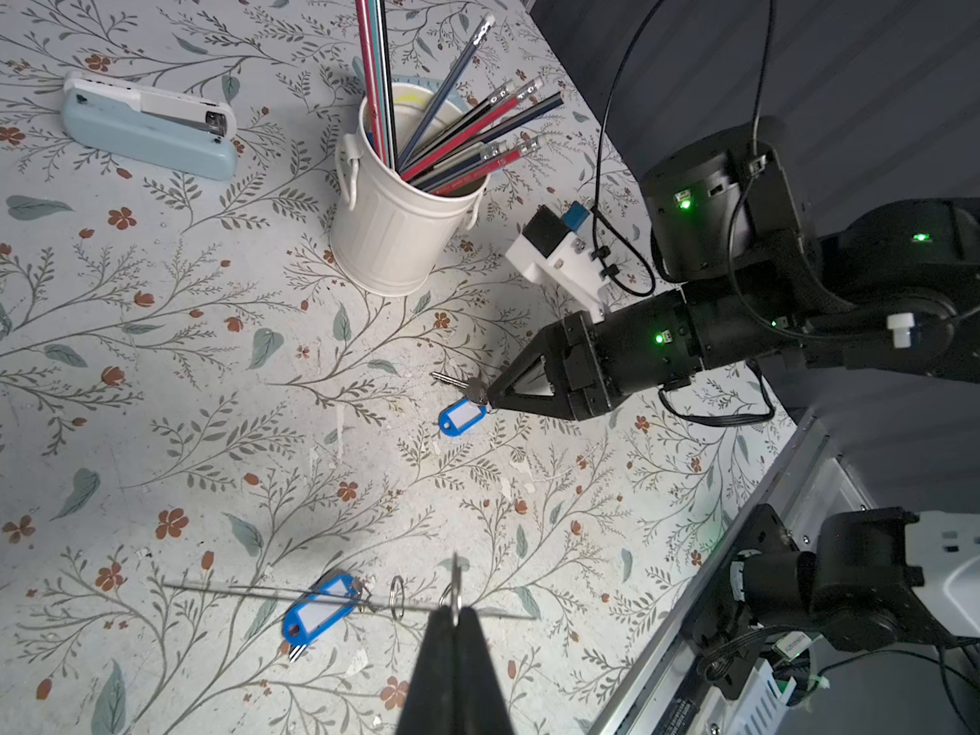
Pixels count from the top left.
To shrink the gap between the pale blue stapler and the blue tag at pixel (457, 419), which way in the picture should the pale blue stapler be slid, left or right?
right
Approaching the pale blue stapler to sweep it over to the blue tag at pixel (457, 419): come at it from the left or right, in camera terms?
left
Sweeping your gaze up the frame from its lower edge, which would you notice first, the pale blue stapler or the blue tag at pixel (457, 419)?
the blue tag
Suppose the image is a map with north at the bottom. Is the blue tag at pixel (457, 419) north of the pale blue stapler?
yes
